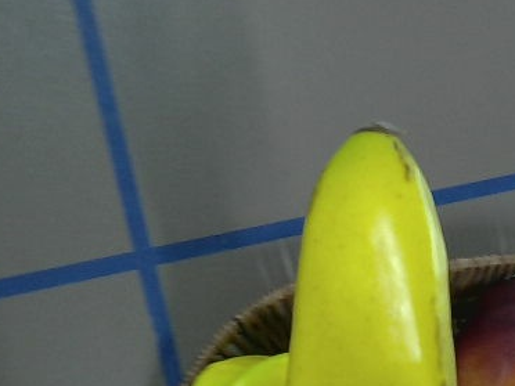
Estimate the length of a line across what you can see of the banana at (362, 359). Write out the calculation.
True size ≈ 3.5 cm
Edges: (290, 359), (453, 359)
Size in pixels = 453 - 290 = 163 px
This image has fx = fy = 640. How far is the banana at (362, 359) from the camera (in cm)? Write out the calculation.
Distance = focal length × true size / size in pixels = 640 × 3.5 / 163 = 13.7 cm
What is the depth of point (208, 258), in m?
0.363
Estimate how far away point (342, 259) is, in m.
0.132
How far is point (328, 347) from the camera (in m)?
0.131
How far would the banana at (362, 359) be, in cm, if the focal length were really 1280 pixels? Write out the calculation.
Distance = focal length × true size / size in pixels = 1280 × 3.5 / 163 = 27.5 cm
